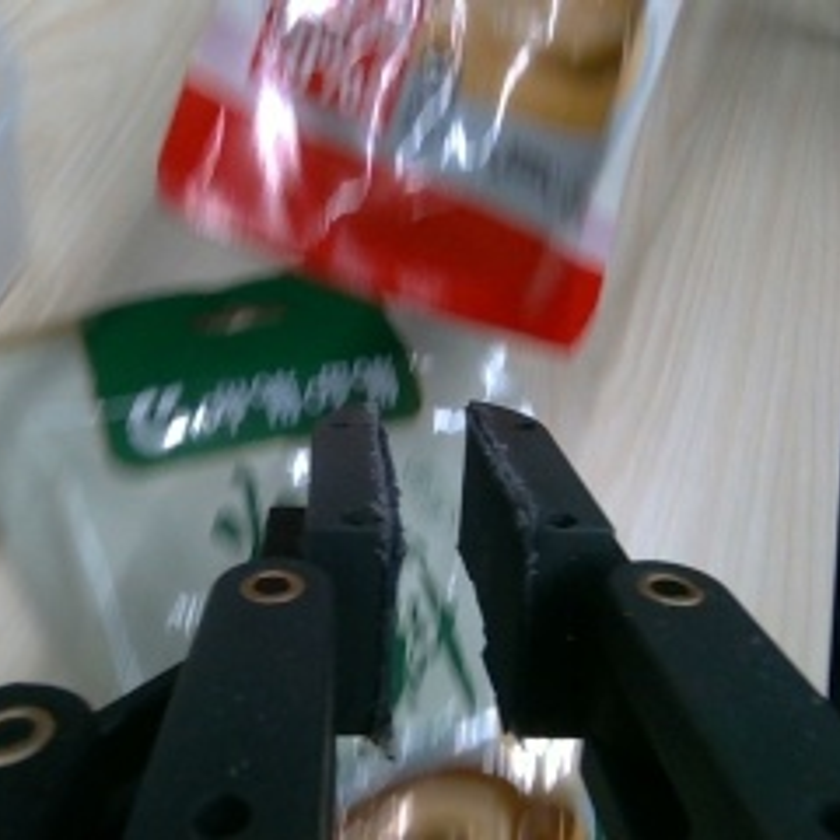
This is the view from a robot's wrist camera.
distance from camera to the green label seen at 250,376?
[A] 17.3 cm
[B] 36.6 cm
[C] 8.2 cm
A
From end to end, how long is the green label seen at 250,376?
[A] 43.6 cm
[B] 7.2 cm
[C] 23.9 cm
[D] 13.1 cm
B
